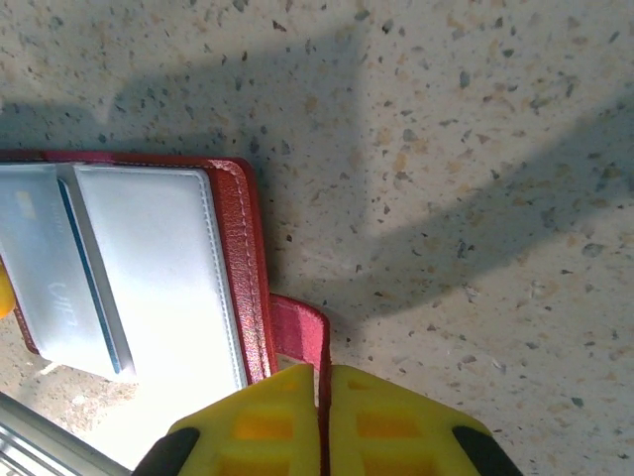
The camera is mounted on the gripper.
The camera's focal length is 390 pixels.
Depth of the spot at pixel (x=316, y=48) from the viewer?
Maybe 9.0 cm.
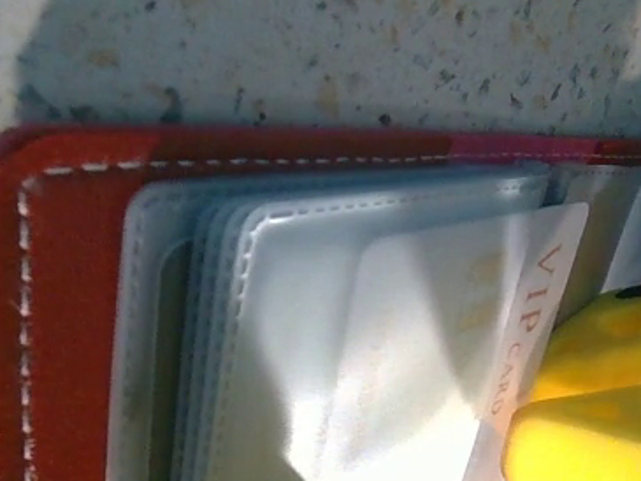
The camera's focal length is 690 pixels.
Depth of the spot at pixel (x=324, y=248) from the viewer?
Maybe 6.8 cm.
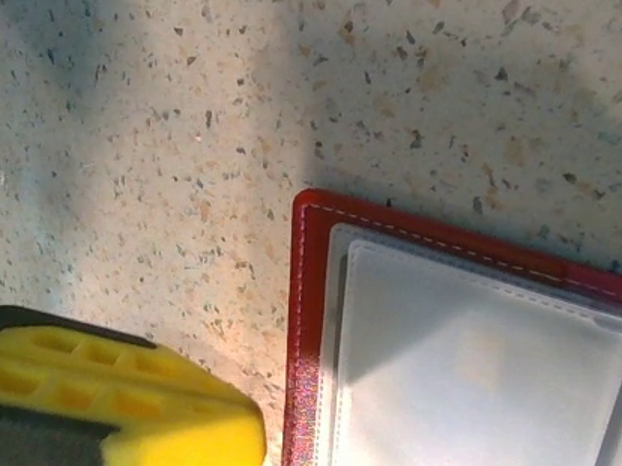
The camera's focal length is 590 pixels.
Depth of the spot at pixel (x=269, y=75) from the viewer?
Maybe 13.3 cm.
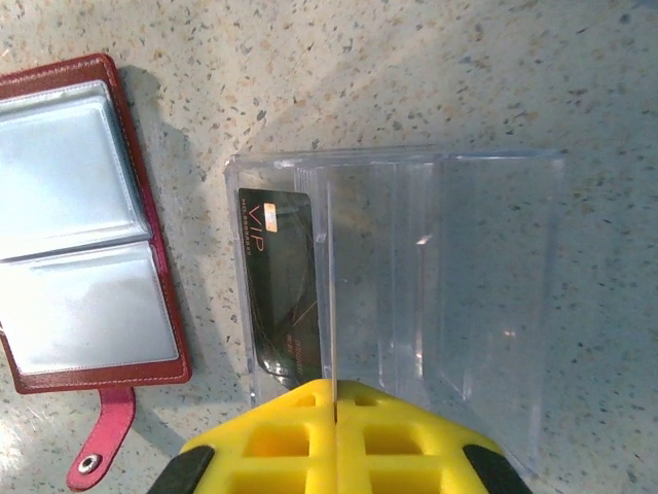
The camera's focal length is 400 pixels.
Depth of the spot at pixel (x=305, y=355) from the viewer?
Maybe 17.3 cm.
